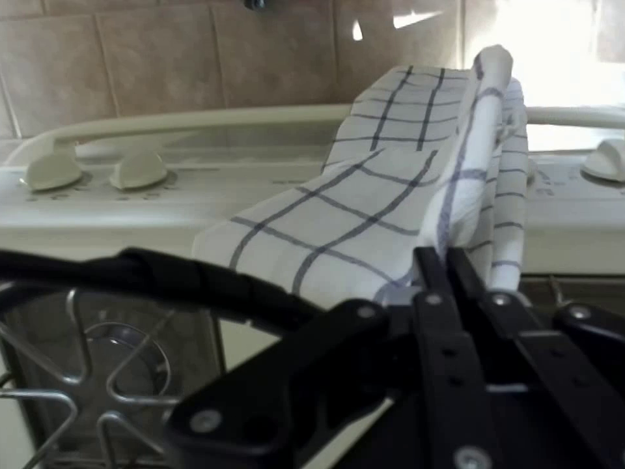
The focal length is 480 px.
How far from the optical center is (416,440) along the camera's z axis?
8.1 cm

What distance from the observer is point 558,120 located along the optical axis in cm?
45.4

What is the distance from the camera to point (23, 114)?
1396mm

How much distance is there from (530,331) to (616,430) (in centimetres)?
3.6

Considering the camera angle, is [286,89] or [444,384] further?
[286,89]

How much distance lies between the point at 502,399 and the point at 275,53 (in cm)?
123.5

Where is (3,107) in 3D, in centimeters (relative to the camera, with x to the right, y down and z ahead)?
(-84.5, -34.9, 139.9)

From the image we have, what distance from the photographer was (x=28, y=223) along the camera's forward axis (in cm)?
42.5

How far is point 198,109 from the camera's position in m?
1.301

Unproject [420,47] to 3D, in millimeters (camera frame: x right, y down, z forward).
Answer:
(266, -456, 1151)

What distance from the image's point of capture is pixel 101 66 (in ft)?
4.296

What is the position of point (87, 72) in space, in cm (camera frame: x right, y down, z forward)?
(-58.9, -42.7, 132.2)

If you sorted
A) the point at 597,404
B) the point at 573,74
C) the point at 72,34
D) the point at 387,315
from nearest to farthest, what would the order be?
the point at 597,404
the point at 387,315
the point at 573,74
the point at 72,34

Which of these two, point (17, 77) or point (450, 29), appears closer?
point (450, 29)

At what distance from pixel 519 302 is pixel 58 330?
44.3cm

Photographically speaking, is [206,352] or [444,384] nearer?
[444,384]

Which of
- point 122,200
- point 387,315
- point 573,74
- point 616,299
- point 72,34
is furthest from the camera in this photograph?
point 72,34

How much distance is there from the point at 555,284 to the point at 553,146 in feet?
0.646

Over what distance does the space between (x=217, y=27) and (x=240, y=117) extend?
2.743 feet

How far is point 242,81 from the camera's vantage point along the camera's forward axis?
4.121 ft

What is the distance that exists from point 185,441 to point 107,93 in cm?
141.6

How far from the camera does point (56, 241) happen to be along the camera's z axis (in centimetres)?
42.8

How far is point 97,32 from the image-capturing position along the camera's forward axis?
1279 mm
